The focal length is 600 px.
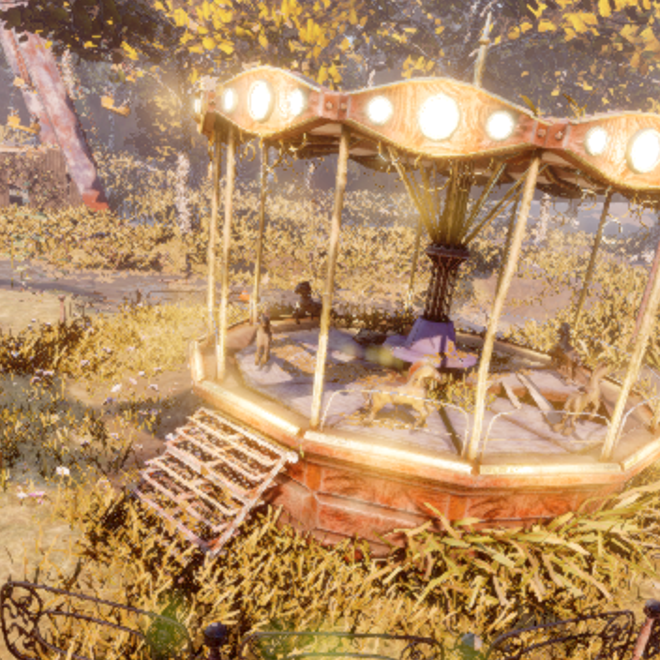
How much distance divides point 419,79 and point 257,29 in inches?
869

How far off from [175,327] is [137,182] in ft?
160

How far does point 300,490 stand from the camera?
25.2 feet

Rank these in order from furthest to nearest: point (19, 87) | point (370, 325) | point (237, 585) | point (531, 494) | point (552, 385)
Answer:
point (19, 87) → point (370, 325) → point (552, 385) → point (531, 494) → point (237, 585)

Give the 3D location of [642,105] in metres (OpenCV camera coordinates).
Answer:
(26.63, -18.51, 52.46)

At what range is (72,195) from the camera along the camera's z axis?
38.7 meters

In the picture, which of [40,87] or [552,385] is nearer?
[552,385]

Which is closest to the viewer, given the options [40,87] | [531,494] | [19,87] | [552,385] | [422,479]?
[422,479]

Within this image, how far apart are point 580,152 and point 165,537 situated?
6.08 meters

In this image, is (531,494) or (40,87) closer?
(531,494)

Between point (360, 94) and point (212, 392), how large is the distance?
4.12 metres

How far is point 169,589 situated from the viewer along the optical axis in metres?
6.26

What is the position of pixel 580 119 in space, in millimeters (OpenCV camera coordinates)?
(2339, -1900, 5758)

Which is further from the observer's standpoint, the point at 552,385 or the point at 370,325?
the point at 370,325

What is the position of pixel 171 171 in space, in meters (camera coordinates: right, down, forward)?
(-18.83, -18.36, 78.29)

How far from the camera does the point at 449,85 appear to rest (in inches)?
230

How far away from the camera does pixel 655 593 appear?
7.38m

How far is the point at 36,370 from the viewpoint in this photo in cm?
1113

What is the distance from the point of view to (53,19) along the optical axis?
23973mm

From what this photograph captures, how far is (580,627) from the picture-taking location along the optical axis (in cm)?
604

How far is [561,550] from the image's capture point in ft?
22.7

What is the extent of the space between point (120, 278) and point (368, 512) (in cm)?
1996

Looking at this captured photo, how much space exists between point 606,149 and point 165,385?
938 centimetres
